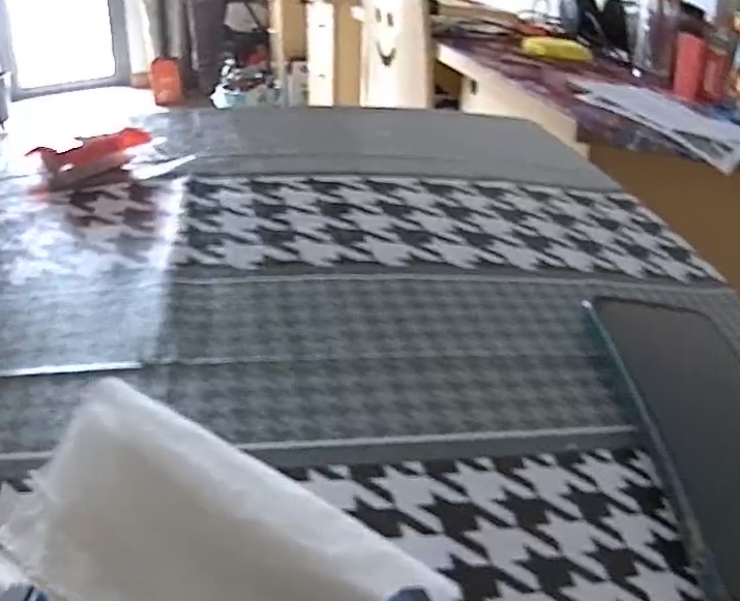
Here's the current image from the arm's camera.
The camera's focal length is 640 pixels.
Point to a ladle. I can't answer that: there isn't a ladle in the photo.
So is point (176,40) further from the camera than 700cm, would you say? no
Give me the depth of the phone. Roughly is fine. Reply in plain English. The image puts the phone at a depth of 20cm.
